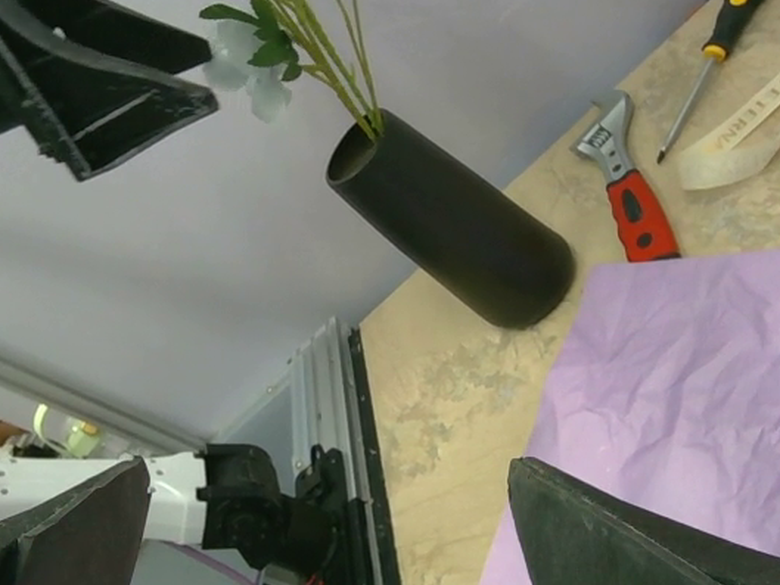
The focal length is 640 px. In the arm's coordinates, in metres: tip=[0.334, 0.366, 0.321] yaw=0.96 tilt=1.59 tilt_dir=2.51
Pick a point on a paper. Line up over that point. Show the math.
Paper: pixel (746, 405)
Spot straight below the gripper: below the image
Offset right in the image: about 0.044 m
Offset up in the image: about 0.154 m
Image right, in the arm's axes = (cos(yaw), sin(yaw)) = (cos(0.96), sin(0.96)) = (0.574, 0.819)
Image up, in the arm's axes = (-sin(yaw), cos(yaw)) = (-0.819, 0.574)
Move = offset right * image right + offset up * image up = 0.044 * (0.574, 0.819) + 0.154 * (-0.819, 0.574) = (-0.101, 0.124) m
Target = tip + move = (0.334, 0.366) + (-0.101, 0.124) = (0.233, 0.490) m
Distance to move = sqrt((-0.101)^2 + 0.124^2) = 0.160 m
Lined up before the move (within 0.02 m)? 0.160 >= 0.02, so no
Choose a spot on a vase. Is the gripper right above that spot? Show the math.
Vase: pixel (499, 258)
Spot straight below the gripper: below the image
Offset right in the image: about -0.039 m
Offset up in the image: about 0.321 m
Image right, in the arm's axes = (cos(yaw), sin(yaw)) = (cos(0.96), sin(0.96)) = (0.574, 0.819)
Image up, in the arm's axes = (-sin(yaw), cos(yaw)) = (-0.819, 0.574)
Move = offset right * image right + offset up * image up = -0.039 * (0.574, 0.819) + 0.321 * (-0.819, 0.574) = (-0.285, 0.152) m
Target = tip + move = (0.334, 0.366) + (-0.285, 0.152) = (0.049, 0.518) m
Distance to move = sqrt((-0.285)^2 + 0.152^2) = 0.323 m
Lined up (within 0.02 m)? 0.323 >= 0.02, so no
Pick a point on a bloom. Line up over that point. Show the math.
Bloom: pixel (233, 74)
Spot straight below the gripper: below the image
Offset right in the image: about -0.078 m
Offset up in the image: about 0.366 m
Image right, in the arm's axes = (cos(yaw), sin(yaw)) = (cos(0.96), sin(0.96)) = (0.574, 0.819)
Image up, in the arm's axes = (-sin(yaw), cos(yaw)) = (-0.819, 0.574)
Move = offset right * image right + offset up * image up = -0.078 * (0.574, 0.819) + 0.366 * (-0.819, 0.574) = (-0.345, 0.146) m
Target = tip + move = (0.334, 0.366) + (-0.345, 0.146) = (-0.011, 0.512) m
Distance to move = sqrt((-0.345)^2 + 0.146^2) = 0.375 m
Lined up before the move (within 0.02 m)? 0.375 >= 0.02, so no
